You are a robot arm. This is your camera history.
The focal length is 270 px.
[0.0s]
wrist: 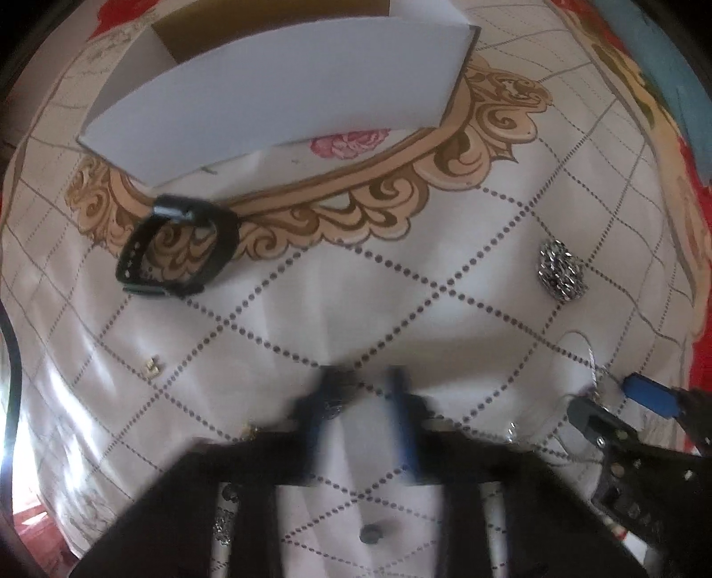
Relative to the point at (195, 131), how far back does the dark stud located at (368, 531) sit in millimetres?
28 mm
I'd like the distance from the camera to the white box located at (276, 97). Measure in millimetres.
83 mm
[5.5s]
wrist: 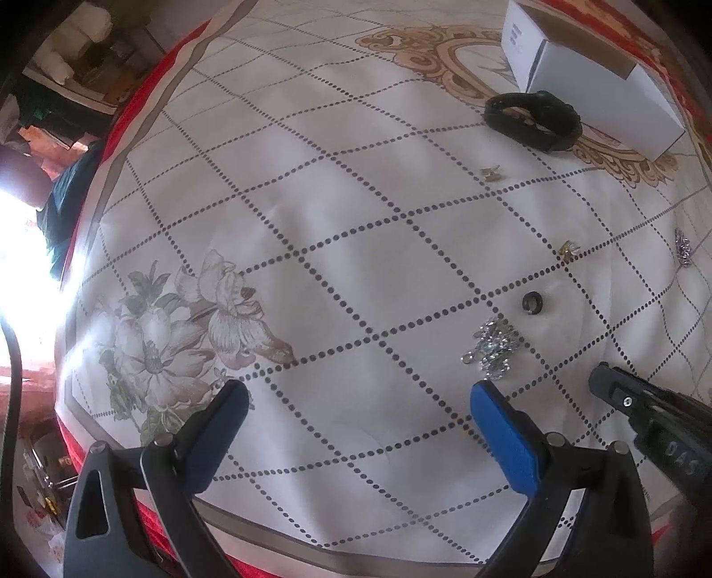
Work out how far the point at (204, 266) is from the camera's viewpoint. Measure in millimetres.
148 mm
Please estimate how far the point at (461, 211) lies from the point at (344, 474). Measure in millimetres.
160 mm
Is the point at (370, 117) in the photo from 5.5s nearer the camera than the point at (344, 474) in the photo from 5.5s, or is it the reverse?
The point at (344, 474) in the photo from 5.5s
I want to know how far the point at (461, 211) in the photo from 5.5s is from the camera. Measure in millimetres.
143 mm
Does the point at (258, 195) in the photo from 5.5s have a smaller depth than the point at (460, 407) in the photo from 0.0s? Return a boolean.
False
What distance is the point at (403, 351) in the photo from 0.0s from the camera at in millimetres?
119 mm
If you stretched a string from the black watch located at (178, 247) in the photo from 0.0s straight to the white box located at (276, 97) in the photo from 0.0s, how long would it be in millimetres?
91 mm
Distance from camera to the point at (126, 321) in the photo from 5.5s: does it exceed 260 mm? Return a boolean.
False
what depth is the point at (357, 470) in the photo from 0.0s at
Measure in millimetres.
117 mm
